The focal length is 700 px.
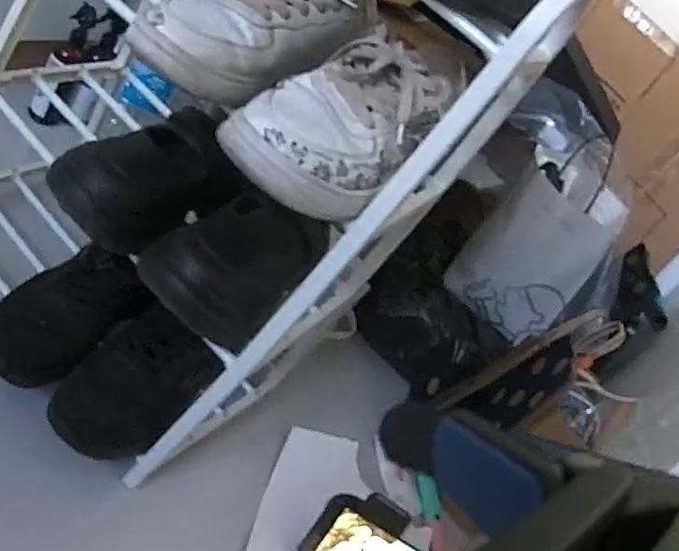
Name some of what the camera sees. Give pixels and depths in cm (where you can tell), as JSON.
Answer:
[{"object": "phone", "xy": [367, 549], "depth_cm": 78.5}, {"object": "white tiered shoe rack", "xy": [414, 192]}]

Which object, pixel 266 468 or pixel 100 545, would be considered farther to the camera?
pixel 266 468

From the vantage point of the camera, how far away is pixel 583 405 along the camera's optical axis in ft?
3.360

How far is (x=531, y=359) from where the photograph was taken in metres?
1.010

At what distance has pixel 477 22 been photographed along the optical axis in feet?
1.555

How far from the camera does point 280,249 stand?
23.84 inches

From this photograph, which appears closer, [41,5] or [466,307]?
[41,5]

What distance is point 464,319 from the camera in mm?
1107

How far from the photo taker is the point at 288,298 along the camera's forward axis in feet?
1.999

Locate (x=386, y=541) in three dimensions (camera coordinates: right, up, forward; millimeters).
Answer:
(64, -317, 806)

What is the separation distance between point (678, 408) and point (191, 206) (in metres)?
0.699

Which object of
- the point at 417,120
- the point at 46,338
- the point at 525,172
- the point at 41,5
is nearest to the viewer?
the point at 417,120

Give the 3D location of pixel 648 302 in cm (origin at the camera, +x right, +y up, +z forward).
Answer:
(60.3, -5.4, 127.4)

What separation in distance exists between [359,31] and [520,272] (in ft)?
2.047

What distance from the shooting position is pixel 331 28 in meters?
0.569

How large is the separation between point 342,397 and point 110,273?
0.413m

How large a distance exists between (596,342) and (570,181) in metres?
0.245

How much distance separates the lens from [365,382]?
1.032 m
